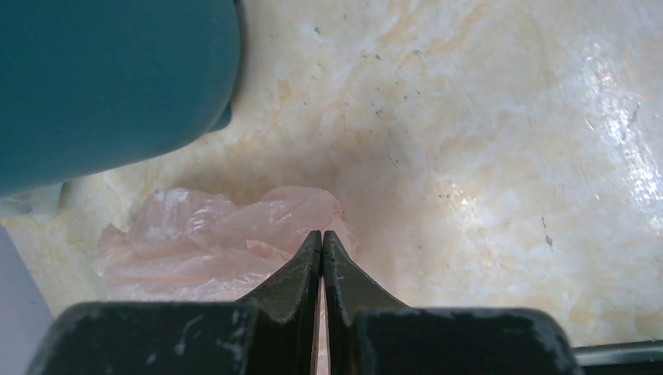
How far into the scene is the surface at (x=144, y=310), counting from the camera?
About 3.3 cm
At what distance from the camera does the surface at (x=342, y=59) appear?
About 27.0 cm
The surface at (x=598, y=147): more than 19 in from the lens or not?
No
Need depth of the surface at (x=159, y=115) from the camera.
About 23.6 cm
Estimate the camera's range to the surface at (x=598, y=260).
About 22.8 cm
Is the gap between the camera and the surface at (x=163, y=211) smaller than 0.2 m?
No
